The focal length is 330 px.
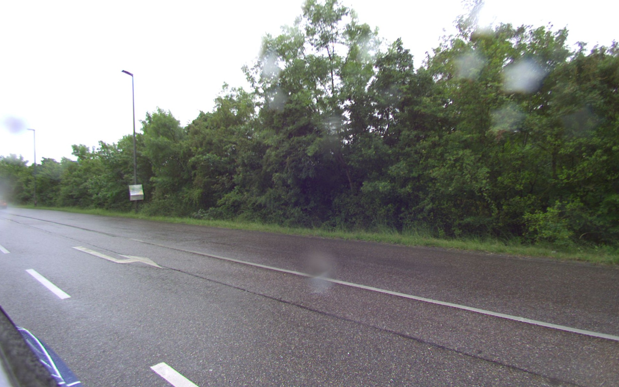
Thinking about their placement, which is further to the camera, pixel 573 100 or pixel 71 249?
pixel 71 249

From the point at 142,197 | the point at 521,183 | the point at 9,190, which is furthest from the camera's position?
the point at 9,190

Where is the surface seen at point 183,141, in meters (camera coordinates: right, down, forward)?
(-8.39, -3.36, 21.62)

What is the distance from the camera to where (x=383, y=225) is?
36.9 ft

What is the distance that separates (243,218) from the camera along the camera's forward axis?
15.7 meters

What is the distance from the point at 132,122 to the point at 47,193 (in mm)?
28170

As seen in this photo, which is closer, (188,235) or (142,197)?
(188,235)

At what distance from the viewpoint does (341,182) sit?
13.7 m

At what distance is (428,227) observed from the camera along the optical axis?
34.3 ft

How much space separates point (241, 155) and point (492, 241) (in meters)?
11.7

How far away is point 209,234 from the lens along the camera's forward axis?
12.5 meters

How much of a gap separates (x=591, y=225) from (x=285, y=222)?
10114mm

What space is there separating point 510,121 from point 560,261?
326cm

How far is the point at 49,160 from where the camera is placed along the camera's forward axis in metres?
51.2

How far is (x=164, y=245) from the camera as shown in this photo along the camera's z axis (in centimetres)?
978

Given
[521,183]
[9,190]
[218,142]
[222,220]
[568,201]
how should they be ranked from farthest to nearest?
1. [9,190]
2. [218,142]
3. [222,220]
4. [521,183]
5. [568,201]

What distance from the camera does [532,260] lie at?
727 cm

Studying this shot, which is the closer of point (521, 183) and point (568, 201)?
point (568, 201)

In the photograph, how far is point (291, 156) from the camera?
1488 cm

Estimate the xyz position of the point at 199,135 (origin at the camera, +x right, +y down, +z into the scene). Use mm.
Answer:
(-8113, -4178, 24013)

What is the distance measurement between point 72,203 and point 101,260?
35608 mm

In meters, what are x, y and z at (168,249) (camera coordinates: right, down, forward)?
(-3.95, 1.52, 9.08)

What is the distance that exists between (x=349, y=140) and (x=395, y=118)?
8.22 ft
